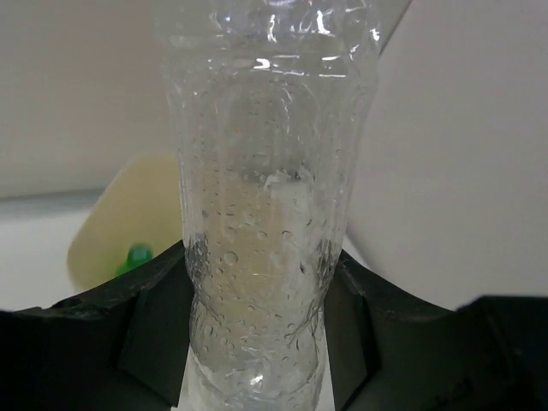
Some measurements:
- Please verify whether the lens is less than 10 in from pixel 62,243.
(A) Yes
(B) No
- B
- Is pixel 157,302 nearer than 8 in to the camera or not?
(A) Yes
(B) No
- A
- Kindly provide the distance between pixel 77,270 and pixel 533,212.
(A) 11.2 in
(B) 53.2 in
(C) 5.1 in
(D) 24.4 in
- D
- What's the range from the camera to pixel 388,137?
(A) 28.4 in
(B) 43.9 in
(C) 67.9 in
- A
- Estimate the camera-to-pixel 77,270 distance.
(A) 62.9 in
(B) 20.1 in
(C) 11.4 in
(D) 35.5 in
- C
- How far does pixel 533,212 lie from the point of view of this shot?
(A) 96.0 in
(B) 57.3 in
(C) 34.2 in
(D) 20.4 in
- D
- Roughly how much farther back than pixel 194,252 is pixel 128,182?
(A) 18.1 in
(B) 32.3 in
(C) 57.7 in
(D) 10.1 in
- D
